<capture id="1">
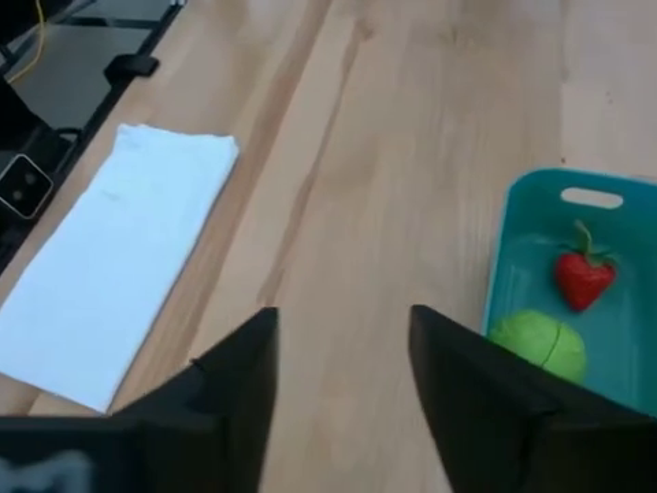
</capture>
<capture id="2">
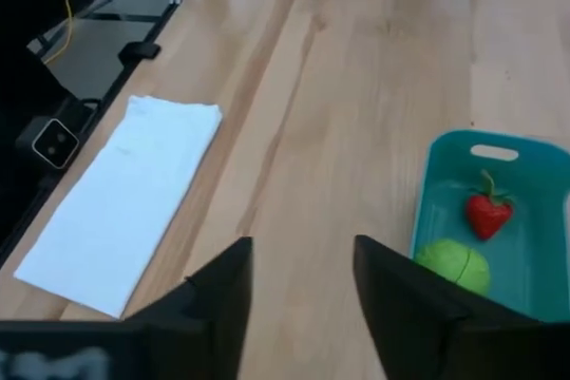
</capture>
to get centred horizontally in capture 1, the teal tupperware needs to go left.
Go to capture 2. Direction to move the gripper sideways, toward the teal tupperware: right.
